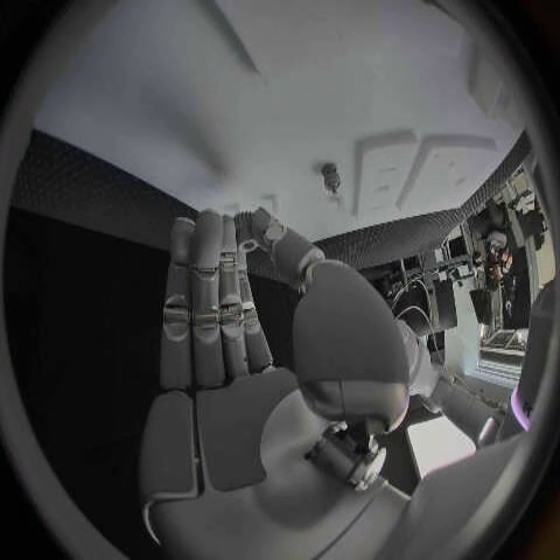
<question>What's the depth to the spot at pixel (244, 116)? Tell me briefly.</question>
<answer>The camera is 74 millimetres from the spot at pixel (244, 116).</answer>
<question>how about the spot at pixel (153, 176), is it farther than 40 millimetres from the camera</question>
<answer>Yes</answer>
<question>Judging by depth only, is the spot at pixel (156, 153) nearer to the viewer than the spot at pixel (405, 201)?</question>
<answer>Yes</answer>
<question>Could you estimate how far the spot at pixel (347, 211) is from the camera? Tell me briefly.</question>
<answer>190 millimetres from the camera.</answer>
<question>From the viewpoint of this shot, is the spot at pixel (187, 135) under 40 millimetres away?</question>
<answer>No</answer>
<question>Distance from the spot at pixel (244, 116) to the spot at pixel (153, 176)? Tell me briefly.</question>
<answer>I'd say 85 millimetres.</answer>
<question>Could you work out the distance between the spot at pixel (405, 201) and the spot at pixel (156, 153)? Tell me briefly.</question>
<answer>269 millimetres</answer>
